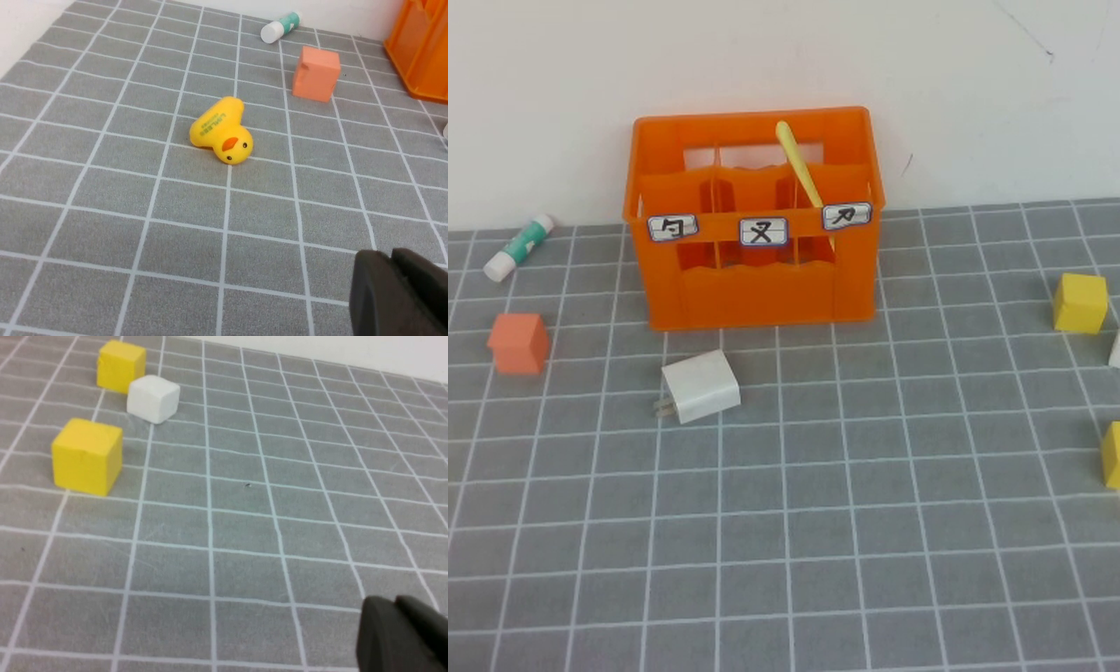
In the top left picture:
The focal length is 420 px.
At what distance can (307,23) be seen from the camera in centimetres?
54.3

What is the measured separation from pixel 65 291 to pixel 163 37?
315mm

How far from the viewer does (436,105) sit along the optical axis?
434 millimetres

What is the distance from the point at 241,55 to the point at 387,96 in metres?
0.156

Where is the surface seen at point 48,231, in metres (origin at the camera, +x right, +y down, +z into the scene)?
(-0.097, 0.033, 0.240)

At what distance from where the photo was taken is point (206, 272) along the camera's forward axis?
9.27 inches

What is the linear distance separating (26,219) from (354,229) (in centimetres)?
20.2

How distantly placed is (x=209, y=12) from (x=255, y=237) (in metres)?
0.359

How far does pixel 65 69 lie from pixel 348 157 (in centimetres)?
25.3

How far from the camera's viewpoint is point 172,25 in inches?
18.90

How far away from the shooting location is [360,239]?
0.895 feet

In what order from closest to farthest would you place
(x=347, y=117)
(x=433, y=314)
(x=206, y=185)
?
(x=433, y=314)
(x=206, y=185)
(x=347, y=117)

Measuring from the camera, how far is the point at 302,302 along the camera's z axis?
231mm

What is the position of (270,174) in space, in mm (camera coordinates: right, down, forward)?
(37, 1, 308)

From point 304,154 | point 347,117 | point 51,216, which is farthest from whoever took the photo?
point 347,117

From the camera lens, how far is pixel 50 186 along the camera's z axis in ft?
0.872

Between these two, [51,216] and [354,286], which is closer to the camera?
[354,286]

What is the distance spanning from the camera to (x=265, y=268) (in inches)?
9.59

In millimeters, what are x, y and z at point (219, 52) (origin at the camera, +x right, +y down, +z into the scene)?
(-1, -128, 447)

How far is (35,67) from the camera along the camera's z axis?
367 mm

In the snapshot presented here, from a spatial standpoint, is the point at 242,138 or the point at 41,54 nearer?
the point at 242,138

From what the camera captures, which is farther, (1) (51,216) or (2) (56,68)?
(2) (56,68)

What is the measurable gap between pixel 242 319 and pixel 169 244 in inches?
2.39
